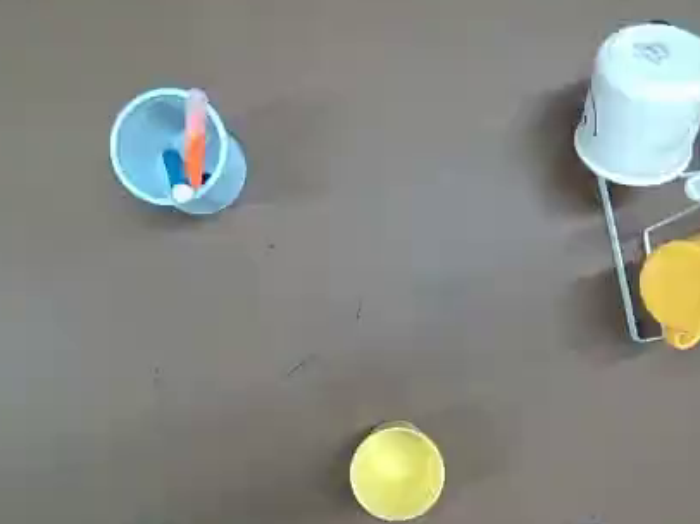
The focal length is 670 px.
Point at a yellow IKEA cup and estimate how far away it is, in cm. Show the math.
Pixel: (395, 474)
Edge pixels: (362, 508), (430, 440)
Size in the image = √((430 − 362)² + (508 − 440)²) = 96 px
Real size ≈ 8.2 cm
Distance = focal length × real size ÷ size in the image = 670 × 8.2 ÷ 96 = 57.2 cm
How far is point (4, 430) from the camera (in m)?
0.611
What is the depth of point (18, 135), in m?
0.607
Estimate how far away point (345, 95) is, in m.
0.614
